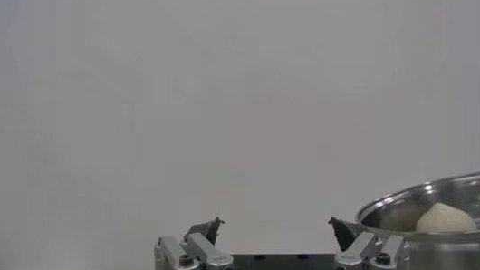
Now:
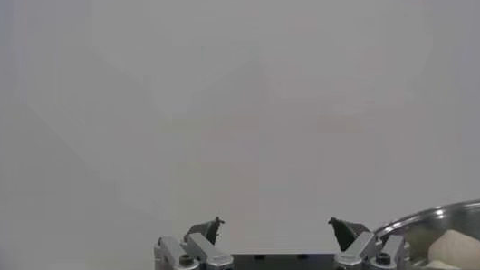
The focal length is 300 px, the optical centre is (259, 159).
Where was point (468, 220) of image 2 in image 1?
[456, 195]
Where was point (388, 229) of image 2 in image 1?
[378, 204]
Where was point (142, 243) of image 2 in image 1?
[138, 226]
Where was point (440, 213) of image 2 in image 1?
[429, 188]
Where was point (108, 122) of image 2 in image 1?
[100, 106]
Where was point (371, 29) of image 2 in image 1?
[363, 10]
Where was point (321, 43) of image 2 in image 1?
[312, 24]
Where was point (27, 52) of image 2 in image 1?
[14, 35]
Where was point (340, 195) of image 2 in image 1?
[332, 175]
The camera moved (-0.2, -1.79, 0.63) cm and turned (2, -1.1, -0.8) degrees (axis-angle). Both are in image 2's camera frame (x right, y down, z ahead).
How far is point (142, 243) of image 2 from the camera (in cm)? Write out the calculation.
Same point in image 1: (138, 226)
Lens distortion: small
Without the rotation = (138, 226) rotated by (-2, 1.1, 0.8) degrees = (143, 235)
Disparity in y = 235 - 243 = -8 px, too small to triangulate
Estimated depth ≈ 69.2 cm
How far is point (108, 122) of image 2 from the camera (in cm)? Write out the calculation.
Same point in image 1: (100, 106)
Lens distortion: small
Without the rotation = (100, 106) rotated by (-2, 1.1, 0.8) degrees = (109, 115)
Disparity in y = 115 - 122 = -7 px, too small to triangulate
Estimated depth ≈ 69.9 cm
